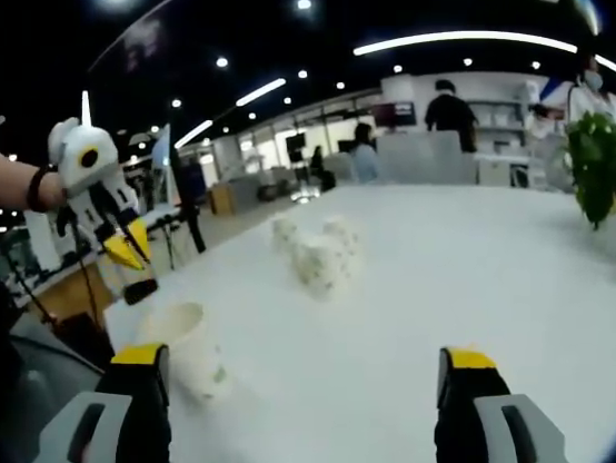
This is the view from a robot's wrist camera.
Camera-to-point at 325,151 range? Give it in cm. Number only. 521
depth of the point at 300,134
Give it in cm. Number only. 451
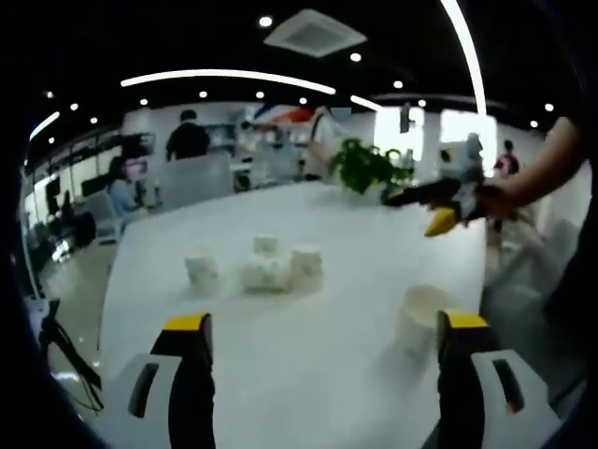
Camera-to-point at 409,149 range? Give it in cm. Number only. 209
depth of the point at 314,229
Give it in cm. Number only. 63
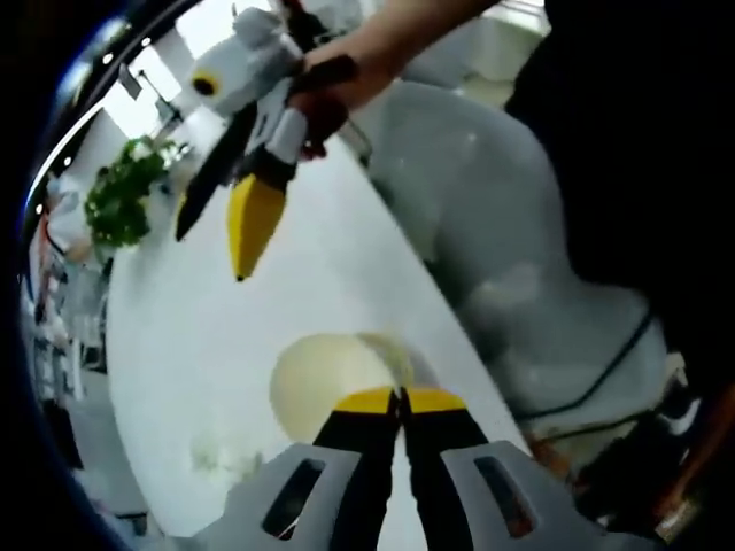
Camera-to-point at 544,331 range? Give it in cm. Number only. 20
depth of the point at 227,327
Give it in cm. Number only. 31
